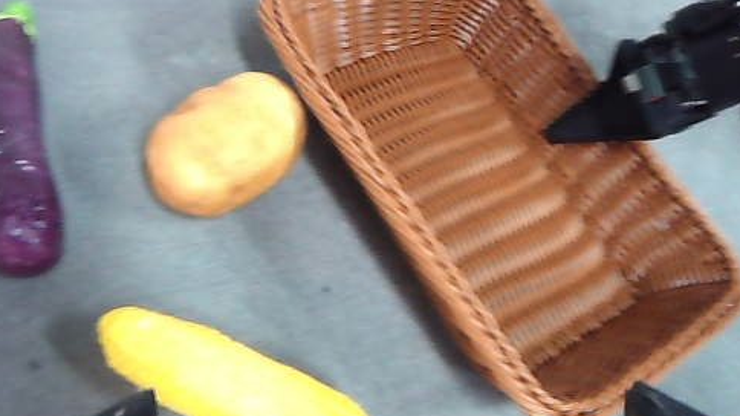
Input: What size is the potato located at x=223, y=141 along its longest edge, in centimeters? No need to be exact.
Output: 9 cm.
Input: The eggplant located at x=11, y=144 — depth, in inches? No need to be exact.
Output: 13 in.
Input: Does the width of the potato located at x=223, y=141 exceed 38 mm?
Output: Yes.
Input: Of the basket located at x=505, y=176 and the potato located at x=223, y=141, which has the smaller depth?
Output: The potato.
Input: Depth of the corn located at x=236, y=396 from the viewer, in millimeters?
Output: 307 mm.
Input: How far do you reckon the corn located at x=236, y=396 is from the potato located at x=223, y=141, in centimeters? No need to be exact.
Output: 13 cm.
